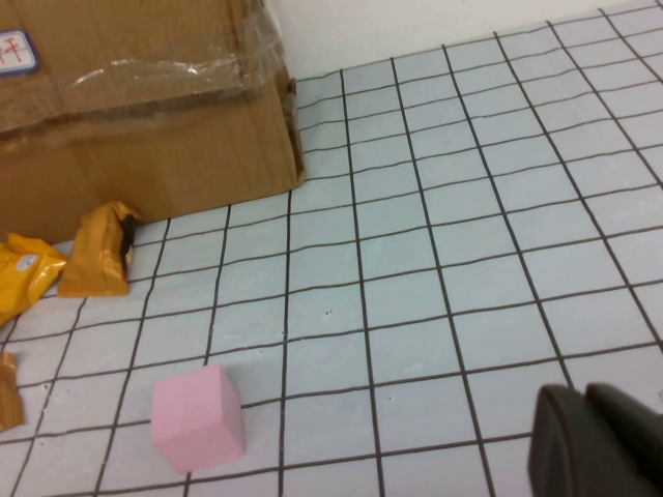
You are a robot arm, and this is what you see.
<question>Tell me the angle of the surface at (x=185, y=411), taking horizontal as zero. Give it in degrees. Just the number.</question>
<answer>0</answer>
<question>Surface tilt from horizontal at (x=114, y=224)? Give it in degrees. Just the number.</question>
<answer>79</answer>
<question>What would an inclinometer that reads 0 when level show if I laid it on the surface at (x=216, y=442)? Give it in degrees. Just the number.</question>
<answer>88</answer>
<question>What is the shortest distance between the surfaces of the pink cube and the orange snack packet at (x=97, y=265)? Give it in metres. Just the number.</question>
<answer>0.12</answer>
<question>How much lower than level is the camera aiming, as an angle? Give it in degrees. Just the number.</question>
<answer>42</answer>
